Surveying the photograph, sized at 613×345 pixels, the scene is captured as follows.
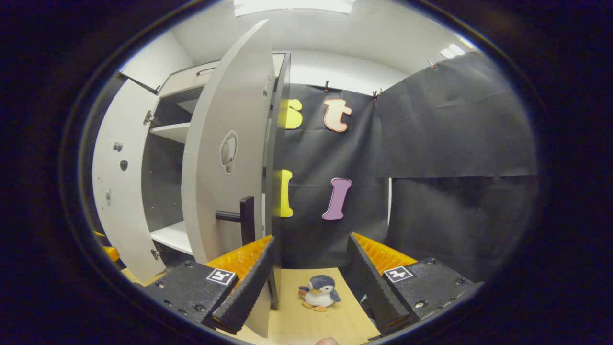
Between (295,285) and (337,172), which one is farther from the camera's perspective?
(337,172)

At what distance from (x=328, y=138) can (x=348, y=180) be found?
1.066ft

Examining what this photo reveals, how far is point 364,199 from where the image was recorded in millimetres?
911

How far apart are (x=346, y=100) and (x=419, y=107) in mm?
551

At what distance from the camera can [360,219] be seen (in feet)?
2.966

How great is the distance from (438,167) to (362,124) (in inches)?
24.18

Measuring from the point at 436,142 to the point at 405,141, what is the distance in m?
0.208

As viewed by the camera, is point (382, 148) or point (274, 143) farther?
point (382, 148)

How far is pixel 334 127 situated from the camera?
0.934m

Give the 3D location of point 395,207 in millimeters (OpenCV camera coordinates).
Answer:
(506, 211, 762)

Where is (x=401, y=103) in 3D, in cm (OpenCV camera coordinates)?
(55.2, -48.2, 68.2)

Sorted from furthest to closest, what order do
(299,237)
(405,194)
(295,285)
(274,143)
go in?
(299,237), (405,194), (295,285), (274,143)

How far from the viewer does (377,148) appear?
93.5 cm

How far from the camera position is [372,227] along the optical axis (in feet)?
2.937

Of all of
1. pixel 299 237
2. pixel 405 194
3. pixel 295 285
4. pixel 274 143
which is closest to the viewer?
pixel 274 143

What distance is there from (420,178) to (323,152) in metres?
0.587

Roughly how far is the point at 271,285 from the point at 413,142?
91.2 cm

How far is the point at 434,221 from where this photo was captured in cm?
49.5

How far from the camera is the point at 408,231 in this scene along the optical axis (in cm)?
63.3

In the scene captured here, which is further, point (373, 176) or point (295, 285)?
point (373, 176)

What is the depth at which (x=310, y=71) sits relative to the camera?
1.066 meters

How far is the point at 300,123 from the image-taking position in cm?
91.5

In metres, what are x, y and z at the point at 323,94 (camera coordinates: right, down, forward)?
(0.111, -0.665, 0.967)
